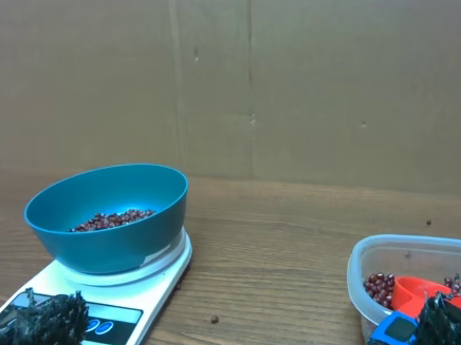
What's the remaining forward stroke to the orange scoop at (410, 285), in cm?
17.2 cm
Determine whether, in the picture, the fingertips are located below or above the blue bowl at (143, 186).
below
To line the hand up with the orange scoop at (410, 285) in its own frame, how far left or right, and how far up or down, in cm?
right: 14.0 cm; down: 13.6 cm
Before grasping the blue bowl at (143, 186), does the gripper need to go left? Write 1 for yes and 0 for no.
1
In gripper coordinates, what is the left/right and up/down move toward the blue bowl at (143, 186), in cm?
left: 14.8 cm; down: 11.3 cm
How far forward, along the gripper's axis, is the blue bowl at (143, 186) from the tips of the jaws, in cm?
33.9 cm
